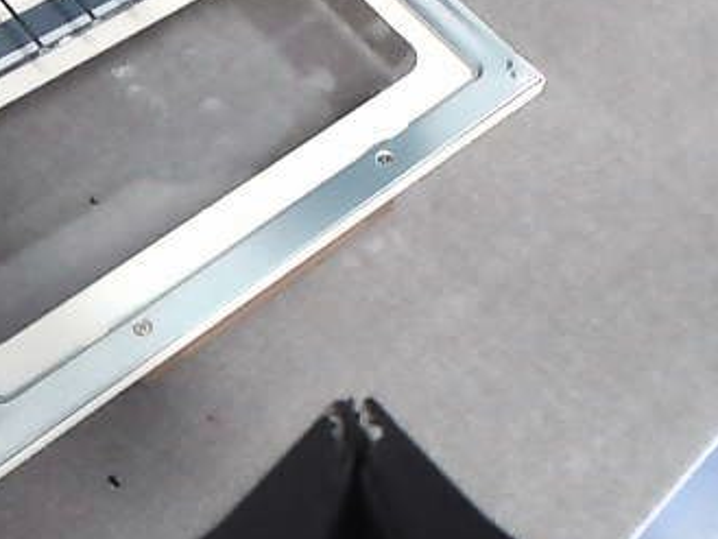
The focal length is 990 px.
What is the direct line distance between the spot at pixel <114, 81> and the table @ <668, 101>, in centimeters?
27.2
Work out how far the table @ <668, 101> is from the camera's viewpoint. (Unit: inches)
19.5
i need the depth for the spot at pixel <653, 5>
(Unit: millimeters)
521
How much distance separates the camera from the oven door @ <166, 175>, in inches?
17.5
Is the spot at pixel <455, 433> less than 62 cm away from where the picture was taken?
yes
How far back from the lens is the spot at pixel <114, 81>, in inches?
18.2
